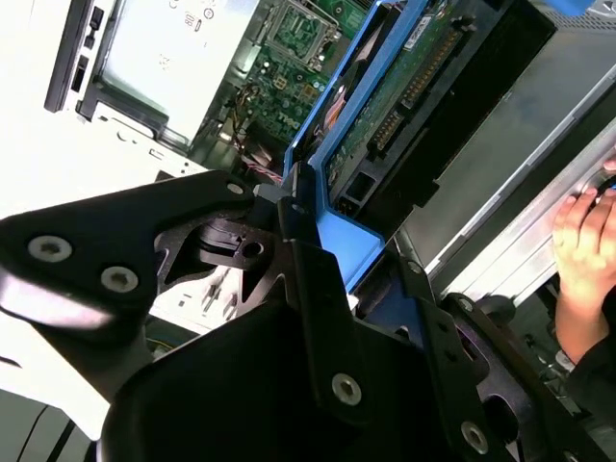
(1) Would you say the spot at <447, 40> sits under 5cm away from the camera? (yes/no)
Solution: no
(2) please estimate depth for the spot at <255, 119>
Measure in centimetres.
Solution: 43cm
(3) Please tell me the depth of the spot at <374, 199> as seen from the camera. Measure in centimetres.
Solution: 14cm
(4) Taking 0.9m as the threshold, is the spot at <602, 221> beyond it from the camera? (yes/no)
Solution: no
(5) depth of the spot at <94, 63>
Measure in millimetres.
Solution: 262mm
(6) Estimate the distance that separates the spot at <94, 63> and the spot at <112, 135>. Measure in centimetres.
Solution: 5cm
